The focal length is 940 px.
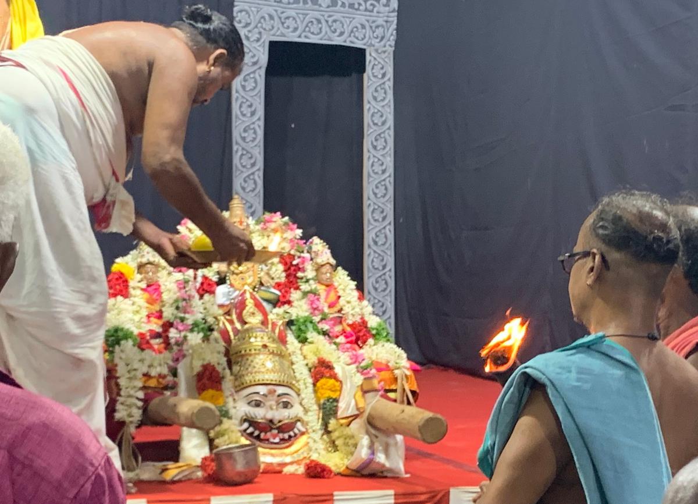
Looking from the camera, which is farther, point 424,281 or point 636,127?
point 424,281

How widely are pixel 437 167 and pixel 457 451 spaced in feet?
12.1

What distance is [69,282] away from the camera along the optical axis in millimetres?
2389

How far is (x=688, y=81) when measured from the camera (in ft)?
15.4

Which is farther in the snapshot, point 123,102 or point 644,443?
point 123,102

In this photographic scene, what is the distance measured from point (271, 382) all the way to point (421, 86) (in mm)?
4621

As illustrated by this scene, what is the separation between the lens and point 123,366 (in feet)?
11.0

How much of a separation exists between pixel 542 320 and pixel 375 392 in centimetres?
266

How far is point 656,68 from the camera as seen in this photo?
16.1 ft

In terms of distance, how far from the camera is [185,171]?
2.72 metres

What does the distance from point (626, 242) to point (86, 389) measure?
4.81 feet

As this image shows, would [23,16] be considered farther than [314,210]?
No

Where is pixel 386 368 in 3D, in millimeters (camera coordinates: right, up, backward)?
(150, -467, -3768)

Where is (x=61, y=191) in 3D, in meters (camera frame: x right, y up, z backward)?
(-0.72, 0.15, -2.37)

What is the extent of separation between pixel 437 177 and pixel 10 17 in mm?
4011

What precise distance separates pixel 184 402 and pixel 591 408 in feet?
6.53

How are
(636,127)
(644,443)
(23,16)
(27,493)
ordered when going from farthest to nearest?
(636,127) > (23,16) > (644,443) > (27,493)

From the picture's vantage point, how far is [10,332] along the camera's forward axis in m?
2.34

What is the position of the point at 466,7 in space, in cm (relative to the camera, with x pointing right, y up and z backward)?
(88, 182, -701)

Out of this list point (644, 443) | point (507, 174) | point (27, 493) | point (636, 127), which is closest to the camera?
point (27, 493)

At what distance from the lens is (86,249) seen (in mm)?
2418

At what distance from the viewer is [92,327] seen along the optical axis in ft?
8.02

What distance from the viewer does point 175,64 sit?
108 inches
